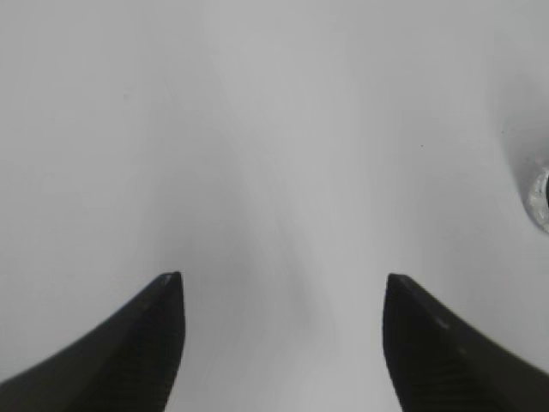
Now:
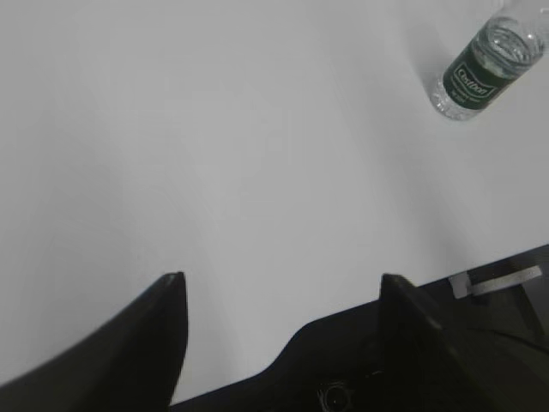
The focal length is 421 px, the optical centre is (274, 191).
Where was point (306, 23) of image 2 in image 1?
[350, 83]
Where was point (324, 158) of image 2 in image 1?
[355, 314]
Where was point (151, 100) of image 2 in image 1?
[124, 227]
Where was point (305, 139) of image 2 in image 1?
[330, 283]
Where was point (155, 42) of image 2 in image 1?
[136, 132]
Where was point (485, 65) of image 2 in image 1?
out of view
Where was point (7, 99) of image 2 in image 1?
out of view
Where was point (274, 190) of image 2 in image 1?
[278, 367]
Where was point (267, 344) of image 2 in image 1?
out of view
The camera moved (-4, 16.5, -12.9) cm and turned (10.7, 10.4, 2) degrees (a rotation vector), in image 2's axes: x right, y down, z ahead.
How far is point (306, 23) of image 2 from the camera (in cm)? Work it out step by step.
Match in image 1: (350, 83)
Lens distortion: small
With the camera's turn undone = (350, 83) rotated by (-10.7, -10.4, -2) degrees = (269, 164)
Disparity in y = 164 − 23 = 141 px
Pixels from centre = 164 − 191 = -27 px
Depth = (focal length × move down − pixels from centre × move ahead) ÷ disparity = (421 × 16.5 − (-27) × (-12.9)) ÷ 141 = (6946.5 − 348.3) ÷ 141 = 6598.2 ÷ 141 = 46.8 cm
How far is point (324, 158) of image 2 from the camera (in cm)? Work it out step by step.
Match in image 1: (355, 314)
Lens distortion: small
With the camera's turn undone = (355, 314) rotated by (-10.7, -10.4, -2) degrees = (286, 400)
Disparity in y = 400 − 158 = 242 px
Pixels from centre = 400 − 191 = 209 px
Depth = (focal length × move down − pixels from centre × move ahead) ÷ disparity = (421 × 16.5 − 209 × (-12.9)) ÷ 242 = (6946.5 − (-2696.1)) ÷ 242 = 9642.6 ÷ 242 = 39.8 cm
